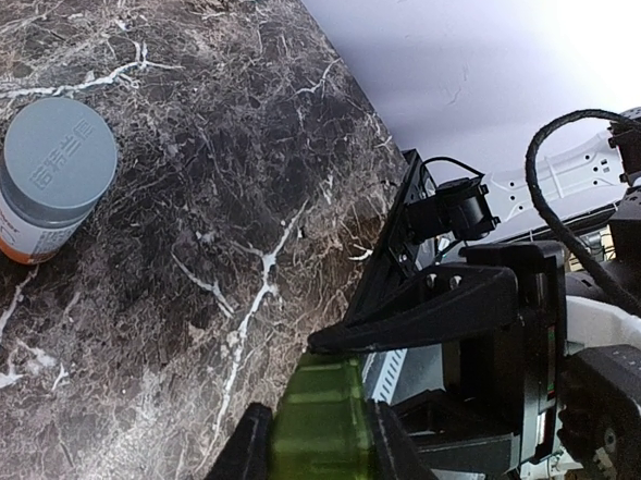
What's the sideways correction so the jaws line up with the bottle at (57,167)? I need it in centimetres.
left: 10
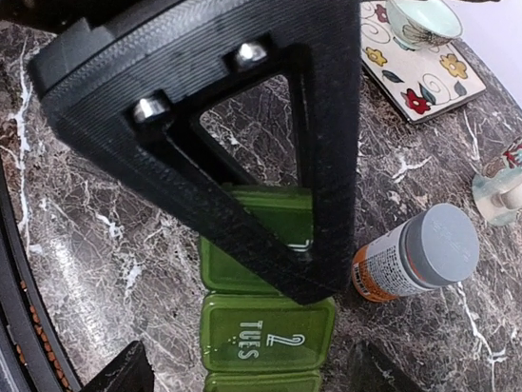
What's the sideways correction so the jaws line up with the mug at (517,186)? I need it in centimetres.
right: 23
